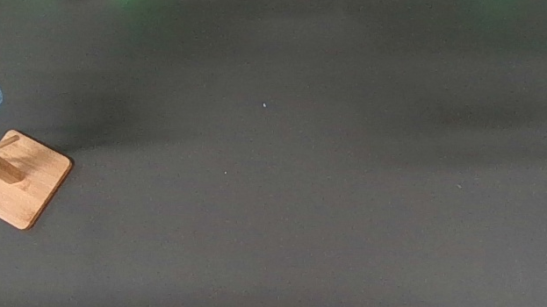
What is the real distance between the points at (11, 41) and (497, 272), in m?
1.087
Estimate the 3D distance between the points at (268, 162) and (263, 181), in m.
0.038
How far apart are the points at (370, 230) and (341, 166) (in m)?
0.136
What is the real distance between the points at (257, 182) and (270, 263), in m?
0.158
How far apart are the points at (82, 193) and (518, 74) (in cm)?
88.9
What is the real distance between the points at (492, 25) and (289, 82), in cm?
43.9
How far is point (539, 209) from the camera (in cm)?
104.9
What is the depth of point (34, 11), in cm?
125.6
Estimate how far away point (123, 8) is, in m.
1.246
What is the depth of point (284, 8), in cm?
121.4
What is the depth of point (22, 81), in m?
1.194
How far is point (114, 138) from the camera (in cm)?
113.8
